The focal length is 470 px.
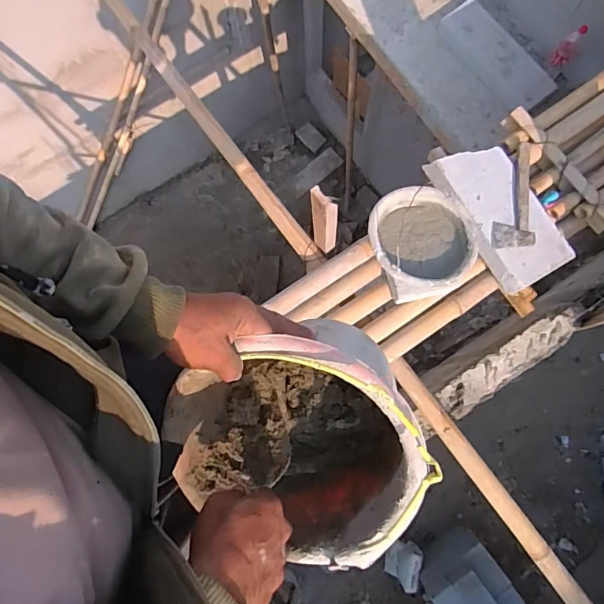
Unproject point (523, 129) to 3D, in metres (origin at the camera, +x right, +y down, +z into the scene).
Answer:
(0.647, -0.504, 1.387)

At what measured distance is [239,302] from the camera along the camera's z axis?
44.9 centimetres

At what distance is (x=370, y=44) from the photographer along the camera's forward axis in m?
2.401

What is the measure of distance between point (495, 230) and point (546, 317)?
0.379 m

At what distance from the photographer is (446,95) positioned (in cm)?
224.4

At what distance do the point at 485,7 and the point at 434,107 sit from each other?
0.629 m

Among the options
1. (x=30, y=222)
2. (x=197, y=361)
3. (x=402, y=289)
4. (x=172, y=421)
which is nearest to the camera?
(x=30, y=222)

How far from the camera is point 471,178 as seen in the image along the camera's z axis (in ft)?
4.453

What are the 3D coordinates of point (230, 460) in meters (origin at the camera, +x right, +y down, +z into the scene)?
(-0.092, 0.206, 0.617)

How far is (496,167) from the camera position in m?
1.357

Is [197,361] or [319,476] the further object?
[319,476]

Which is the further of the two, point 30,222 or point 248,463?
point 248,463

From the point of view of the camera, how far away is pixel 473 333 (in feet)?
6.570

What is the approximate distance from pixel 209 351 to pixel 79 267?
13.0cm

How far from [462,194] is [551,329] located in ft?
1.692

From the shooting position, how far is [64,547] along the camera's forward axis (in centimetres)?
23.9

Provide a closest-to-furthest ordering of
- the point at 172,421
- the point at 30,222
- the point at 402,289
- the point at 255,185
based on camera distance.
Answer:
the point at 30,222 < the point at 172,421 < the point at 402,289 < the point at 255,185

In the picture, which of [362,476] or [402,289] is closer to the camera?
[362,476]

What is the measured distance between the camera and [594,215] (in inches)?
54.01

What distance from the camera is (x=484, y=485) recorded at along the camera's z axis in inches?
52.23

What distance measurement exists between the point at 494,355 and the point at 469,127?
1.256 m

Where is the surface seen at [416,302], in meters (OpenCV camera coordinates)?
(0.329, 0.001, 1.364)

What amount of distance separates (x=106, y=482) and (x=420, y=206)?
1.042 m
